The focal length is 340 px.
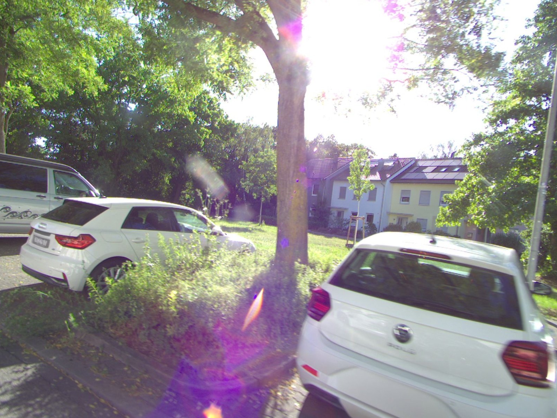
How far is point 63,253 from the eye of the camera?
432 cm

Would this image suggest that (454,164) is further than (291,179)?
Yes

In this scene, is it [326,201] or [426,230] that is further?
[326,201]

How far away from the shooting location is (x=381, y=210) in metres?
36.7

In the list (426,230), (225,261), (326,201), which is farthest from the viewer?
(326,201)

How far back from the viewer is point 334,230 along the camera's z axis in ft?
116

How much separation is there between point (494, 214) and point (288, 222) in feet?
33.6

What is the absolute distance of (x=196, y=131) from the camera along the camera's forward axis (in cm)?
3260

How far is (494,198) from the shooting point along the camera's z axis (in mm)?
12819

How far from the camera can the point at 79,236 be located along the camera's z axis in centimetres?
436

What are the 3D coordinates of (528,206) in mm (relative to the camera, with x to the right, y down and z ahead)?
(8485, -67, 11505)

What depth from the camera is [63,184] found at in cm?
1023

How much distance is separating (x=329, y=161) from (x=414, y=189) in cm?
1461

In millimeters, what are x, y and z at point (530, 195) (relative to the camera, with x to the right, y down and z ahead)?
(9496, -471, 12797)

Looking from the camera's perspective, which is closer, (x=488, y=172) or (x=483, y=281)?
(x=483, y=281)

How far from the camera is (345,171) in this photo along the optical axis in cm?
4320

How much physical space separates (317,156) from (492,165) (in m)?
45.0

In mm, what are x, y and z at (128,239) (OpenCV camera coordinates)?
(-2067, 405, 4774)

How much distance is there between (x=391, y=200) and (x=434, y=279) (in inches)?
1442

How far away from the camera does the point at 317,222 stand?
131ft

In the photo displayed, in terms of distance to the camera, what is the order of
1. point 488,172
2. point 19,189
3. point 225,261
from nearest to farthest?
point 225,261 → point 19,189 → point 488,172

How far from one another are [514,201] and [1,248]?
51.4ft

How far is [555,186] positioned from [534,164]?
1.63m
